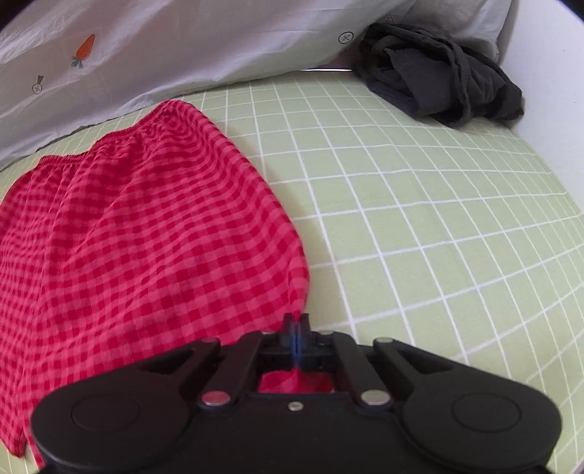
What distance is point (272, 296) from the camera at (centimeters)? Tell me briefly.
Maybe 16.0 cm.
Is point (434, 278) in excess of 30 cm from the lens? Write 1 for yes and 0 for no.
0
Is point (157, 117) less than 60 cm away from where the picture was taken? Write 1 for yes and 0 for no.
1
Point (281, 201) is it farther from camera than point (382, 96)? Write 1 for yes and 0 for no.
0
